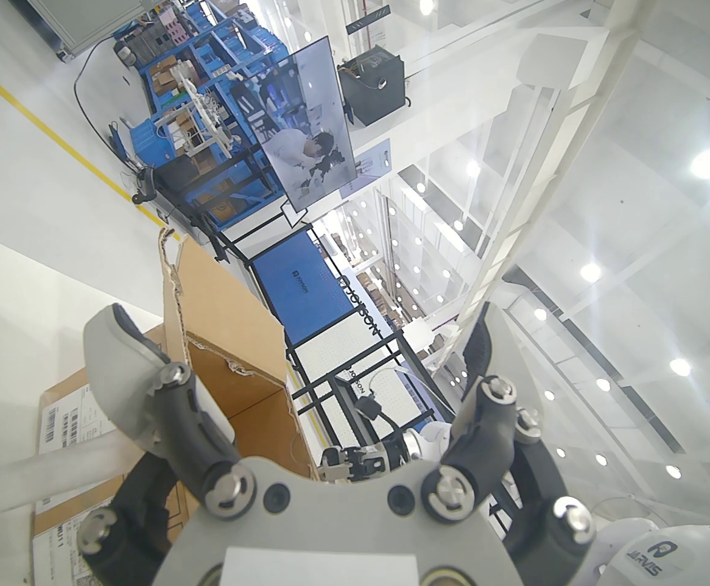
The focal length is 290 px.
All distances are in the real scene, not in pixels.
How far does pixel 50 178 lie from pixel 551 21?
200.84 inches

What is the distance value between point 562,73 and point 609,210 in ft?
7.225

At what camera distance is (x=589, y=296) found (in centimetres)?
526.5

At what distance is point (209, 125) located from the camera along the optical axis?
7.865 ft

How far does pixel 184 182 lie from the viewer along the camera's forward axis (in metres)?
2.417

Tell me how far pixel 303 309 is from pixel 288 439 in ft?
11.436

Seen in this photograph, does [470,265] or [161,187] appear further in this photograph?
[470,265]

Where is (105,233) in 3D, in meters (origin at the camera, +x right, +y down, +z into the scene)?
(-1.395, -0.333, 1.502)

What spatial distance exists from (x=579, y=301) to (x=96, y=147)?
23.416ft

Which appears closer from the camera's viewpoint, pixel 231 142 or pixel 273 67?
pixel 273 67

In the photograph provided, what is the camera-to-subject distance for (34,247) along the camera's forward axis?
1.015 metres

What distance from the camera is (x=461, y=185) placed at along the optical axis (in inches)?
232.28

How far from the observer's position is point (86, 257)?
1.272 meters

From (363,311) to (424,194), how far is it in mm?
4053

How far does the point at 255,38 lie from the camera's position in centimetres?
418.4

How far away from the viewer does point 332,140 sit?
2827 millimetres

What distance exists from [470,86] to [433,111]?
659 millimetres

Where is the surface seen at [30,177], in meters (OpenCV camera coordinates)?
(-1.493, -0.535, 1.156)

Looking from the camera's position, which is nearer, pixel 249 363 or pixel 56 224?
pixel 249 363

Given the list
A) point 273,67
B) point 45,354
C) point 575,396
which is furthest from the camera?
point 575,396

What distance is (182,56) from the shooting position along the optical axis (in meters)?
4.462

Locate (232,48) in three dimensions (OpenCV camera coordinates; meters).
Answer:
(-1.893, -3.796, 4.227)

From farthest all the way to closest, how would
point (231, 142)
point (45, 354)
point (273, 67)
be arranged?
point (231, 142), point (273, 67), point (45, 354)
